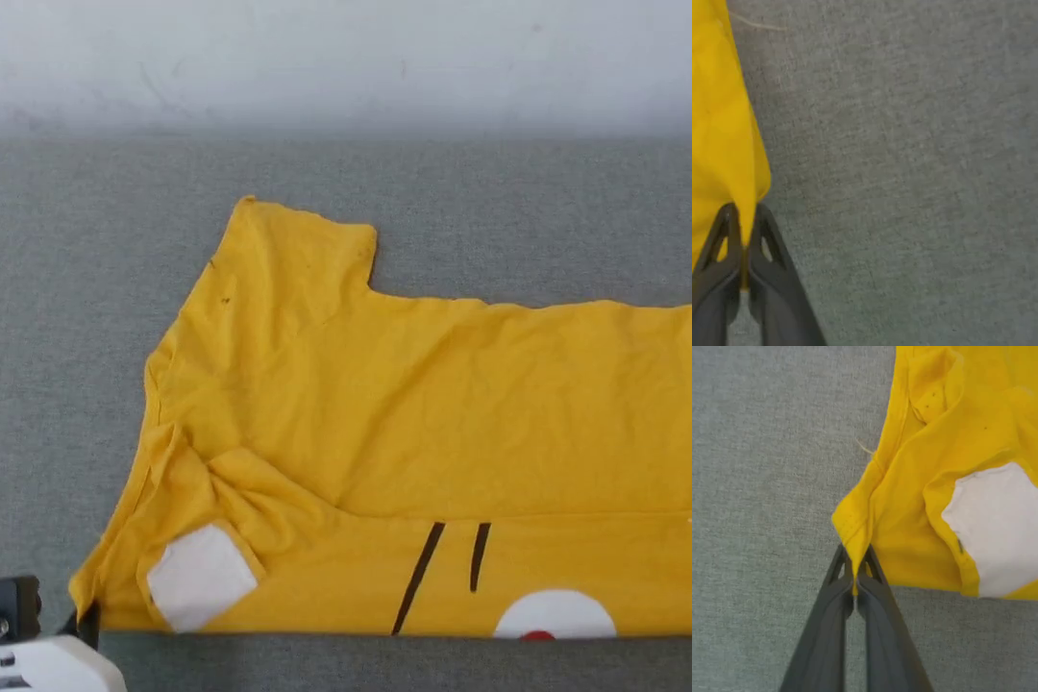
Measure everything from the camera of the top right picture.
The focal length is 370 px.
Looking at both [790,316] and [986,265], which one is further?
[986,265]

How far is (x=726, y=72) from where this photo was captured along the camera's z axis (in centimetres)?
10.8

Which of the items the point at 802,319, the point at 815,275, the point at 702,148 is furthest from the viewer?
the point at 815,275

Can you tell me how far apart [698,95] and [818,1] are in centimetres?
5.3

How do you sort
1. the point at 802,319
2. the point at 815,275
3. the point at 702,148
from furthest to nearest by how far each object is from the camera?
the point at 815,275, the point at 702,148, the point at 802,319

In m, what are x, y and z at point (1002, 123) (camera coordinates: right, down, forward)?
(0.042, -0.016, 0.137)

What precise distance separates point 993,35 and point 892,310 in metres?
0.097

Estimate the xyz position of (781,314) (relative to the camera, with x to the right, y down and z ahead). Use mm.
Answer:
(-14, 25, 64)

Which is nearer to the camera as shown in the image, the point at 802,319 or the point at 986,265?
the point at 802,319

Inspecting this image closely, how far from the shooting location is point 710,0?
0.378 feet

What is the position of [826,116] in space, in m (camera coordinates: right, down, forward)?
(-0.013, -0.019, 0.125)

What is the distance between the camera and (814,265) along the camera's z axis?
0.128 meters

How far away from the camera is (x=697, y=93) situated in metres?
0.109

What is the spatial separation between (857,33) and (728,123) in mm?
54

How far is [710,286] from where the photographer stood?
0.066m

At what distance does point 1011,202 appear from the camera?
0.138 metres

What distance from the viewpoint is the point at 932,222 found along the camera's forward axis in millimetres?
134

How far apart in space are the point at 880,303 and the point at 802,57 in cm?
8.9

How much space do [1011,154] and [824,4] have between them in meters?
0.079

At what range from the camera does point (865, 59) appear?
128mm

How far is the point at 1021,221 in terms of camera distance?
13.9cm

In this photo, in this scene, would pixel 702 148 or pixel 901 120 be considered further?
pixel 901 120
